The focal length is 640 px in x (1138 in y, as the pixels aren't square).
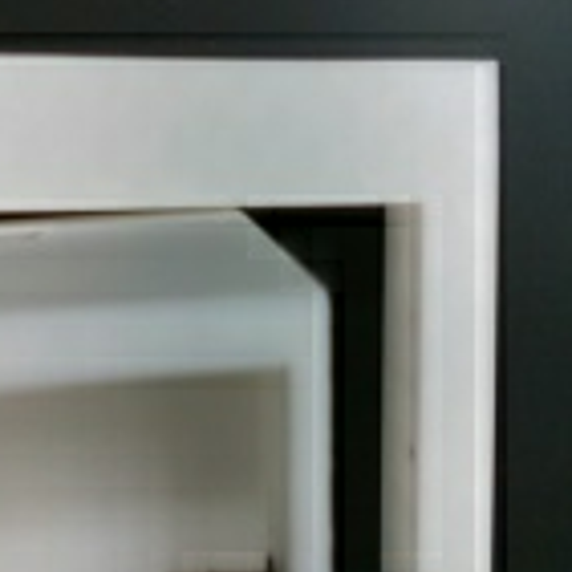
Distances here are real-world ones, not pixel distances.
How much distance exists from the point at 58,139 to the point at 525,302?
5.59 inches

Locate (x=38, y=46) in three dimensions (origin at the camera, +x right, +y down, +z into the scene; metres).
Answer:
(-0.069, -0.037, 0.175)

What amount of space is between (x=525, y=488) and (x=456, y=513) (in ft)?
0.165

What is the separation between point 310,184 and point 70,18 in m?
0.073

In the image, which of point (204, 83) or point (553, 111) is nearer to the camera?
point (204, 83)

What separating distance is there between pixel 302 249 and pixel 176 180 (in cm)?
4.9

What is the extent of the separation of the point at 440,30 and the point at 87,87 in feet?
0.346

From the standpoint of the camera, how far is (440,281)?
0.167 m

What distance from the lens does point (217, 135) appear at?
15.5 centimetres

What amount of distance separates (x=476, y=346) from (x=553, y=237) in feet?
0.173

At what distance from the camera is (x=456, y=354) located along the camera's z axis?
169 millimetres

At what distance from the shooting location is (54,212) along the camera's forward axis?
0.498 ft

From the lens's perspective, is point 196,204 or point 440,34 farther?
point 440,34

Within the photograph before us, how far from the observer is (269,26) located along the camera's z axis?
0.611 feet

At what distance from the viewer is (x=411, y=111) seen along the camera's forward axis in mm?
164

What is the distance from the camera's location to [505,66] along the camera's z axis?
200mm

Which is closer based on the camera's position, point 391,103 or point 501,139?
point 391,103

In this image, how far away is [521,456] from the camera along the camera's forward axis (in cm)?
20.8

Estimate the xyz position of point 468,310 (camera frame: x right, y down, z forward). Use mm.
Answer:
(47, 4, 169)

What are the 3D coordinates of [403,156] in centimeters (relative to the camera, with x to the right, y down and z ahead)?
(3.0, -1.9, 16.4)

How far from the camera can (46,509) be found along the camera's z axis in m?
0.096
